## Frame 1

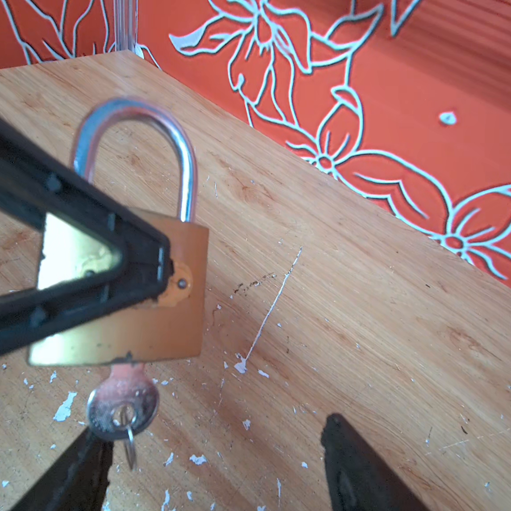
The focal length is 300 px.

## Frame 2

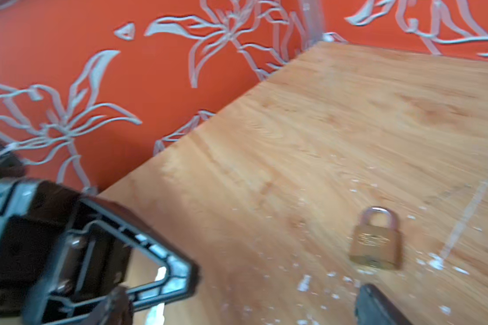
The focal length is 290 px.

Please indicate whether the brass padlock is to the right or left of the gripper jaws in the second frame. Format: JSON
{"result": "right"}
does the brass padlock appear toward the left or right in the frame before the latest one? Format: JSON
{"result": "left"}
